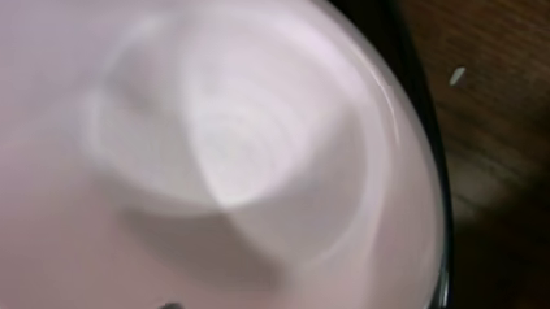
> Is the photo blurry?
Yes, it is.
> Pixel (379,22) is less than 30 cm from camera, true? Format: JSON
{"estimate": true}
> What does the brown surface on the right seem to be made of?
Wood.
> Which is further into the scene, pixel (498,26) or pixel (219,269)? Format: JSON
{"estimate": "pixel (219,269)"}
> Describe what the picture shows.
A blurry close-up of a pale, rounded, bowl-like object with a dark edge, next to a dark brown wooden surface with a small pale speck on it.
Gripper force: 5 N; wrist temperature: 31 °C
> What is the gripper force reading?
The gripper force reads 5 N.
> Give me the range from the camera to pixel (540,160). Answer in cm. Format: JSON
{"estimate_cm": 11.9}
